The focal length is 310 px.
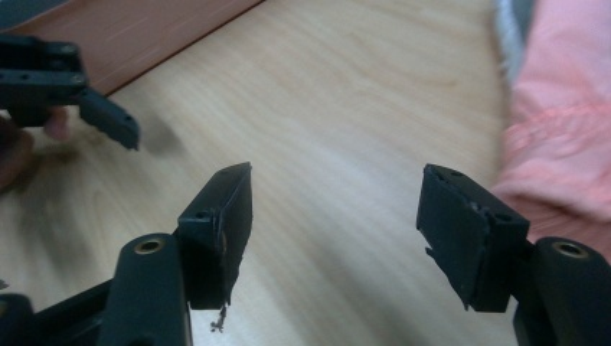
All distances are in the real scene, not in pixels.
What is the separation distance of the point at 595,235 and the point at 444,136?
8.6 centimetres

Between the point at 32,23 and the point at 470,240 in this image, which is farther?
the point at 32,23

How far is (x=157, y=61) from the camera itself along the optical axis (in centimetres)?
27.9

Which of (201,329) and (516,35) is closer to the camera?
(201,329)

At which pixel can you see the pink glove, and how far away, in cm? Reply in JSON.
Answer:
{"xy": [554, 123], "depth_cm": 14.1}

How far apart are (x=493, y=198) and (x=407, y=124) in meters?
0.13

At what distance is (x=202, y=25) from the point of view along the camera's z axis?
28.6cm

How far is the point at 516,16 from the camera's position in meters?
0.20

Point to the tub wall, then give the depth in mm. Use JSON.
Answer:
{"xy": [157, 28], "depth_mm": 261}

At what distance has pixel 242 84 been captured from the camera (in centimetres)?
24.7

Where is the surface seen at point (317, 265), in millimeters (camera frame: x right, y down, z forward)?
(6, 47, 157)

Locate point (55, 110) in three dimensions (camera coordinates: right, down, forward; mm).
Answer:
(-143, -36, 178)

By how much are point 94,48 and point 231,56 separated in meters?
0.10

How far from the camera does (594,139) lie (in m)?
0.12

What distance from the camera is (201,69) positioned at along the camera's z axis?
0.27 meters

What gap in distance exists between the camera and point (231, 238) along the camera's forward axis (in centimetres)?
7.7

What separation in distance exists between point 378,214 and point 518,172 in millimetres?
67

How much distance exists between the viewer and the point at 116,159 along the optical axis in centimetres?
22.5

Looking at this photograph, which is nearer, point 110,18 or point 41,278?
point 41,278
